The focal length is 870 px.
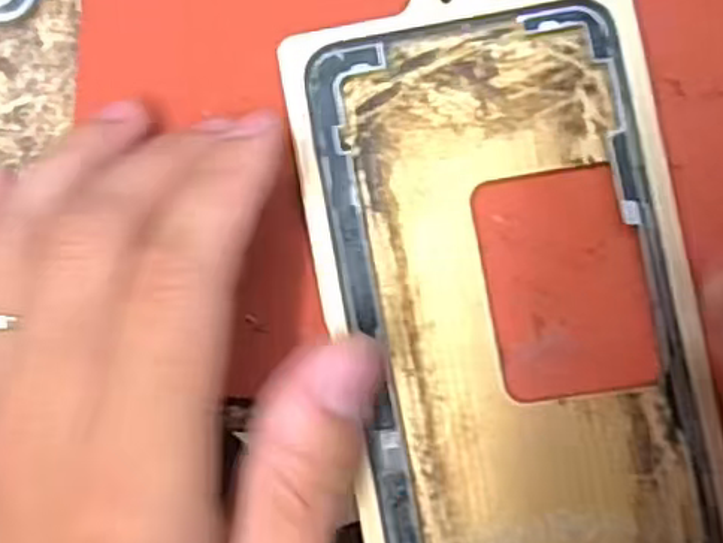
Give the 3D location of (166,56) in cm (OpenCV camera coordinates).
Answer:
(-5.1, -5.6, 21.9)

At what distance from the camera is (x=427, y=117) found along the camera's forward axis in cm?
22.2

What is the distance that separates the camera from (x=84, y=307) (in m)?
0.17

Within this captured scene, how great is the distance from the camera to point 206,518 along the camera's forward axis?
174mm

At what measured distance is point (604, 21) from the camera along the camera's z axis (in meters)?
0.22

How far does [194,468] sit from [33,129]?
0.350 feet

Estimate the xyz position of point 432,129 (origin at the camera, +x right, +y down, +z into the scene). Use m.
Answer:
(0.017, -0.036, 0.222)

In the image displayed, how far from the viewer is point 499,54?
22.3cm

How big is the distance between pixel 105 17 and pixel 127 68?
15 millimetres

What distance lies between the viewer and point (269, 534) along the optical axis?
0.605 feet

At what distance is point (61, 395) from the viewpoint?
0.17 metres

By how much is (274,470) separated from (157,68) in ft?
0.34

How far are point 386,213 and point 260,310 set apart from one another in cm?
4.0

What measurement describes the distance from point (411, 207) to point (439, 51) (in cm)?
4.0

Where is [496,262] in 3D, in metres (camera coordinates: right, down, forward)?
(0.032, -0.003, 0.228)

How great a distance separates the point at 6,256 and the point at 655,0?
16.8cm

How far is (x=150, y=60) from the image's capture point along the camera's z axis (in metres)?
0.22

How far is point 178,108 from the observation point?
0.22m
